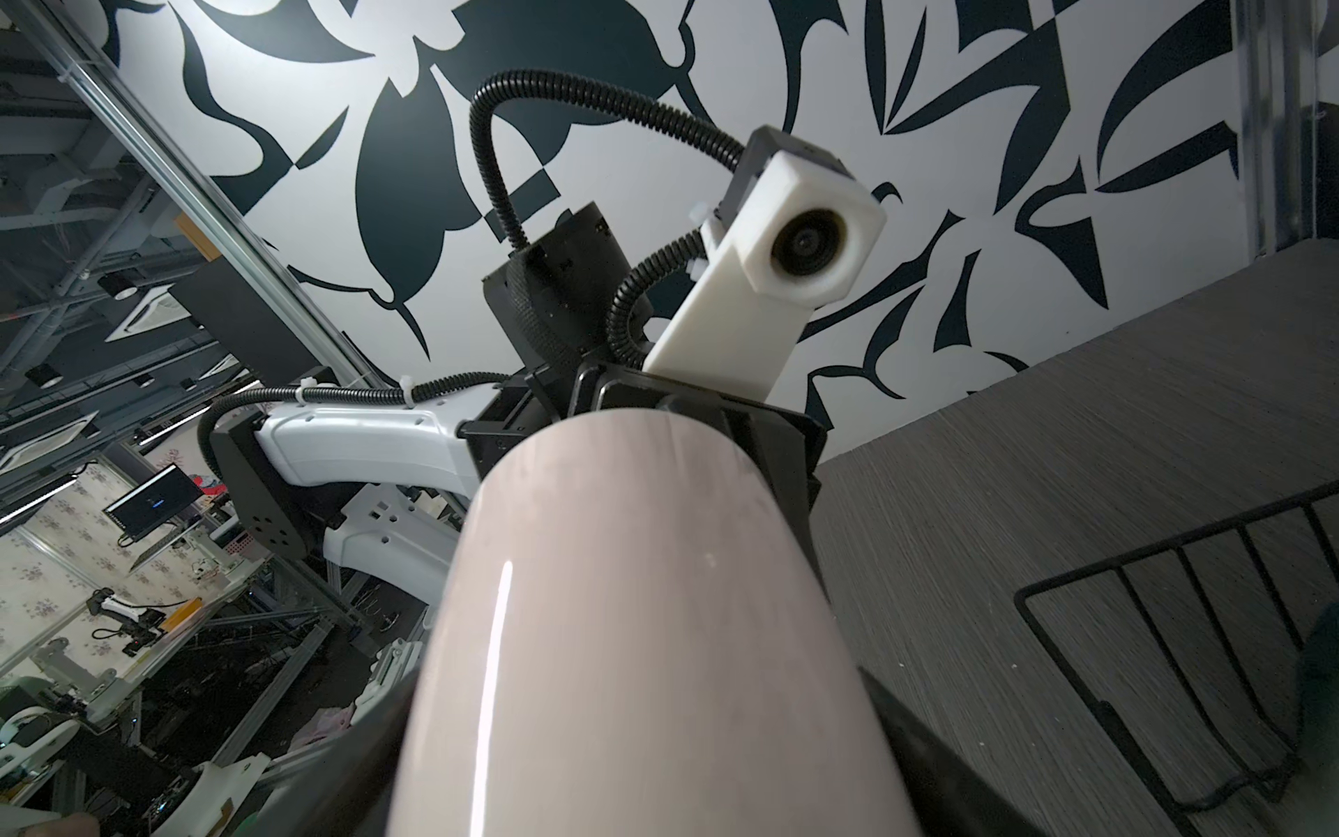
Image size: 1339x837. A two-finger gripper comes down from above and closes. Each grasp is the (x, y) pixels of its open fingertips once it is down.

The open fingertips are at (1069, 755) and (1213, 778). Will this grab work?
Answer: Yes

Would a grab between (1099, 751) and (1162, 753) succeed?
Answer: Yes

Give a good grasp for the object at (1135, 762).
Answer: [[1096, 760], [1170, 757]]

